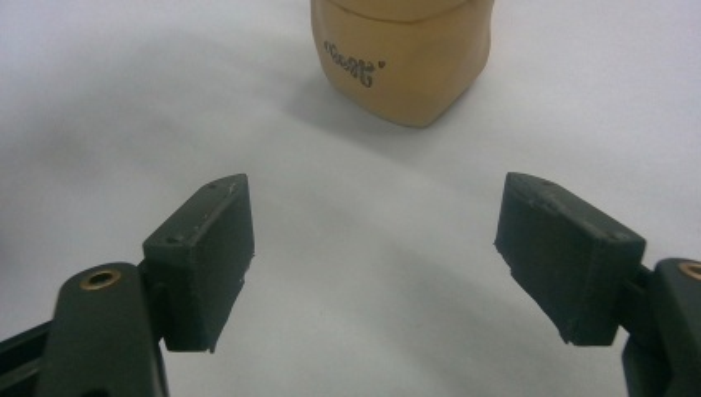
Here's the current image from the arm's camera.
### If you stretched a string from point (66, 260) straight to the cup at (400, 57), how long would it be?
about 178 millimeters

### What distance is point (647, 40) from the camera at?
about 179 millimeters

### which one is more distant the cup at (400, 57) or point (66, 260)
point (66, 260)

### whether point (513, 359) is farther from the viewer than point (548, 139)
nope

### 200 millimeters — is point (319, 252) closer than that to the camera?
yep

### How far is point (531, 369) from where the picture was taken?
about 117 millimeters

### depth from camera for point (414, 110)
about 160 millimeters

